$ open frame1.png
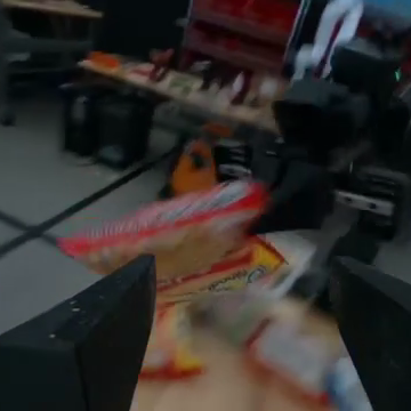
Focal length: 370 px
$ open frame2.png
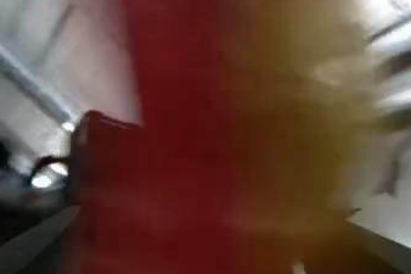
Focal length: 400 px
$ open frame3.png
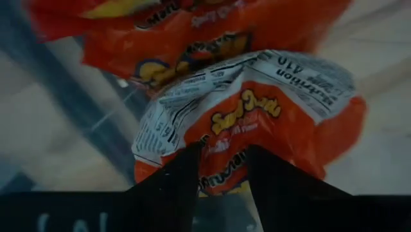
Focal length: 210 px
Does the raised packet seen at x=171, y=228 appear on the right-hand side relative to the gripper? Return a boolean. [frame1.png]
False

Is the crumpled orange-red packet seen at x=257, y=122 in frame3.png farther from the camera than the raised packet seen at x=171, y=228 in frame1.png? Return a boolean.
False

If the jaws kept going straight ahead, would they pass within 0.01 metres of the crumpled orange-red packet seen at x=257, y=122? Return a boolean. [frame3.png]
False

